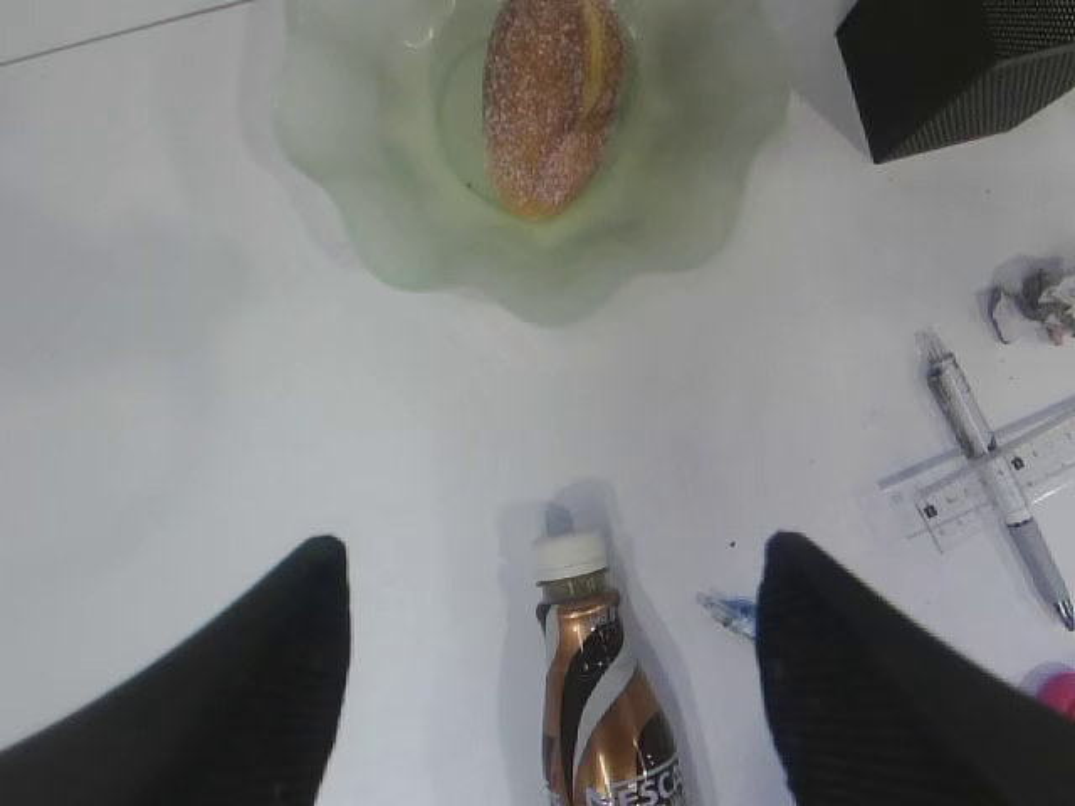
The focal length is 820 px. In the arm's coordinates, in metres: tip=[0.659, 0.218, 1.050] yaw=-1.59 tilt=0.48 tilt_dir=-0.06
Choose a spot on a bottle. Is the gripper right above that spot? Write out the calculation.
Bottle: pixel (607, 743)
Where the gripper would land: (532, 505)
Error right in the image ~ 0.030 m
Error up in the image ~ -0.090 m
Image right, in the arm's axes = (cos(yaw), sin(yaw)) = (cos(-1.59), sin(-1.59)) = (-0.019, -1.000)
Image up, in the arm's axes = (-sin(yaw), cos(yaw)) = (1.000, -0.019)
Move = error right * image right + error up * image up = 0.030 * (-0.019, -1.000) + (-0.090) * (1.000, -0.019) = (-0.091, -0.028) m
Target = tip + move = (0.659, 0.218) + (-0.091, -0.028) = (0.568, 0.190) m
Length of the move = sqrt((-0.091)**2 + (-0.028)**2) = 0.095 m
Lined up (within 0.02 m)? 0.095 >= 0.02, so no
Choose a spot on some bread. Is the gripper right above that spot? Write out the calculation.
Bread: pixel (558, 51)
Where the gripper would land: (532, 505)
Error right in the image ~ 0.007 m
Error up in the image ~ 0.190 m
Image right, in the arm's axes = (cos(yaw), sin(yaw)) = (cos(-1.59), sin(-1.59)) = (-0.019, -1.000)
Image up, in the arm's axes = (-sin(yaw), cos(yaw)) = (1.000, -0.019)
Move = error right * image right + error up * image up = 0.007 * (-0.019, -1.000) + 0.190 * (1.000, -0.019) = (0.190, -0.011) m
Target = tip + move = (0.659, 0.218) + (0.190, -0.011) = (0.849, 0.207) m
Length of the move = sqrt(0.190**2 + (-0.011)**2) = 0.190 m
Lined up (within 0.02 m)? 0.190 >= 0.02, so no
